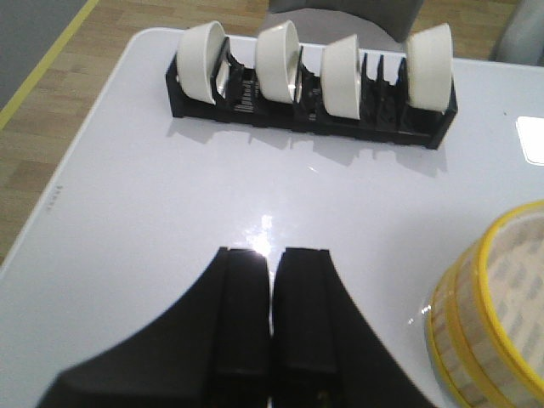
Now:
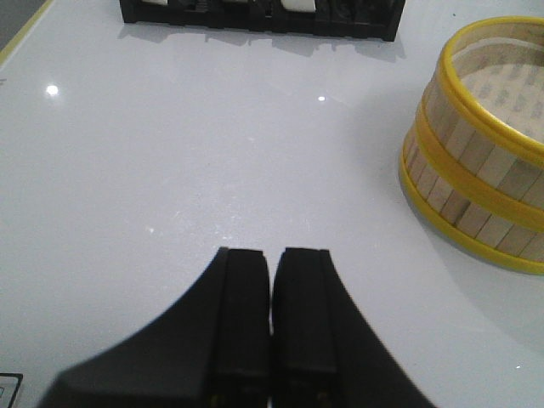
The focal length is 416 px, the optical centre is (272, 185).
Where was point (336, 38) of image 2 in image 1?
[377, 143]
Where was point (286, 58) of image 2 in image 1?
[326, 167]
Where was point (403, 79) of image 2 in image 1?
[441, 201]
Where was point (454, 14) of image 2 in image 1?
[503, 112]
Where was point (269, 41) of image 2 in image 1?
[311, 143]
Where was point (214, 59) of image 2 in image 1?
[256, 167]
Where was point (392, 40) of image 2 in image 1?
[435, 148]
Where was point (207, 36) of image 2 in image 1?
[251, 136]
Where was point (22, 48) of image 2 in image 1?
[80, 146]
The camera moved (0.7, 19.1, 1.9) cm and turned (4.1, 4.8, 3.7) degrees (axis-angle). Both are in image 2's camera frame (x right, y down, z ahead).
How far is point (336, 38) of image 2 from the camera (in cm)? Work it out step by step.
Same point in image 1: (377, 143)
Lens distortion: small
Corrected for the turn = (377, 143) rotated by (-4.1, -4.8, -3.7) degrees = (338, 168)
Parallax in y = 168 - 38 = 130 px
Pixels from centre = 168 - 185 = -17 px
Depth = (focal length × move down - pixels from centre × move ahead) / parallax = (416 × 19.1 - (-17) × 1.9) / 130 = (7945.6 - (-32.3)) / 130 = 7977.9 / 130 = 61.4 cm
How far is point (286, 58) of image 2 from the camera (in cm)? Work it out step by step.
Same point in image 1: (326, 167)
Lens distortion: small
Corrected for the turn = (326, 167) rotated by (-4.1, -4.8, -3.7) degrees = (291, 195)
Parallax in y = 195 - 58 = 137 px
Pixels from centre = 195 - 185 = 10 px
Depth = (focal length × move down - pixels from centre × move ahead) / parallax = (416 × 19.1 - 10 × 1.9) / 137 = (7945.6 - 19) / 137 = 7926.6 / 137 = 57.9 cm
